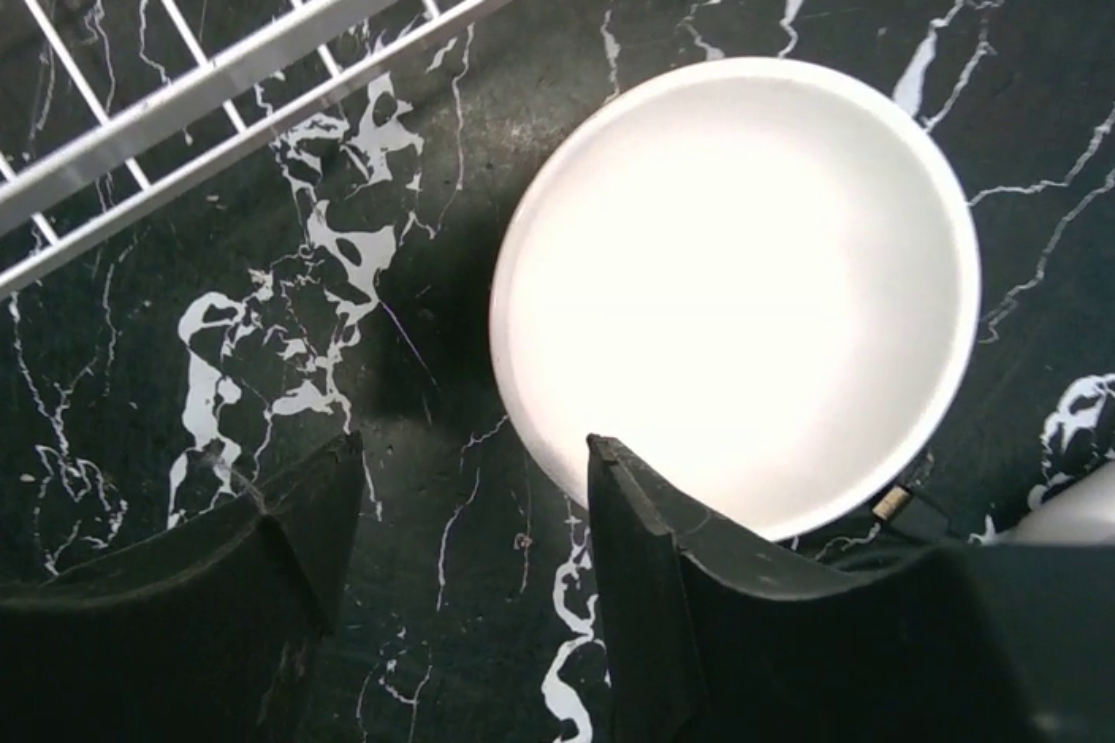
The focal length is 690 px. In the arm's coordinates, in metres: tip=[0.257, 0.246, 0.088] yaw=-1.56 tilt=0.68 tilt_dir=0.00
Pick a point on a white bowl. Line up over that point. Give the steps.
White bowl: pixel (735, 290)
Going straight down, the gripper lands at: (477, 380)
Gap right in the picture ≈ 0.070 m
Gap up in the picture ≈ 0.030 m
Picture right, in the arm's axes = (cos(yaw), sin(yaw)) = (cos(-1.56), sin(-1.56)) = (0.011, -1.000)
Picture up, in the arm's axes = (-sin(yaw), cos(yaw)) = (1.000, 0.011)
Move = gap right × picture right + gap up × picture up = 0.070 × (0.011, -1.000) + 0.030 × (1.000, 0.011) = (0.031, -0.070) m
Target = tip + move = (0.257, 0.246) + (0.031, -0.070) = (0.288, 0.176) m
Distance to move = √(0.031² + (-0.070)²) = 0.077 m
Lined up before the move (within 0.02 m)? 0.077 ≥ 0.02, so no
